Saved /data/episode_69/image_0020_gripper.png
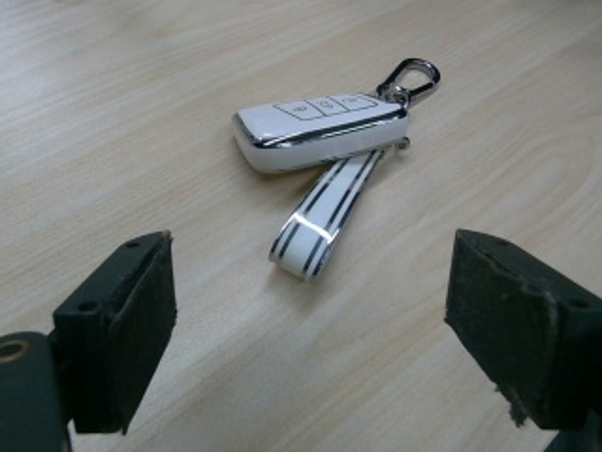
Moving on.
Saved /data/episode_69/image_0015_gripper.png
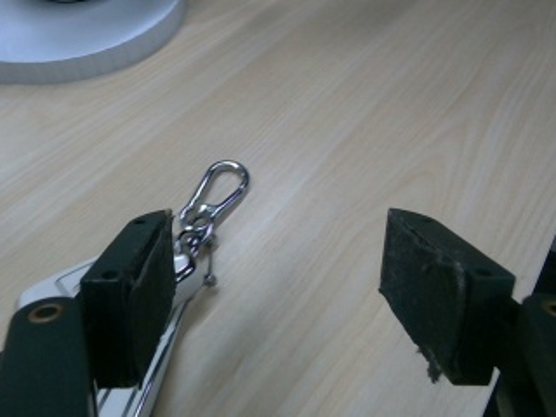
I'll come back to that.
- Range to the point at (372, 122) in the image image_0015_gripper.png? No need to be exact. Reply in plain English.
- The distance between the camera and the point at (372, 122) in the image image_0015_gripper.png comes out to 22 cm.
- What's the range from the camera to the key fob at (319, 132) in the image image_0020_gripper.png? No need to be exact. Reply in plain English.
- The estimated depth of the key fob at (319, 132) in the image image_0020_gripper.png from the camera is 15 cm.
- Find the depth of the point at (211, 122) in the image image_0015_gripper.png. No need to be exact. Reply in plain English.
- In camera coordinates, the point at (211, 122) in the image image_0015_gripper.png has a depth of 21 cm.
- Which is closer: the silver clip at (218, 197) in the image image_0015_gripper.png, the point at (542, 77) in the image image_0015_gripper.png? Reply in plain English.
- Depth-wise, of the silver clip at (218, 197) in the image image_0015_gripper.png and the point at (542, 77) in the image image_0015_gripper.png, the nearer is the silver clip at (218, 197) in the image image_0015_gripper.png.
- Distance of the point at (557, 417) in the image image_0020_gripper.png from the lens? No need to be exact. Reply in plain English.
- Measured from the camera, the point at (557, 417) in the image image_0020_gripper.png is 7 cm away.
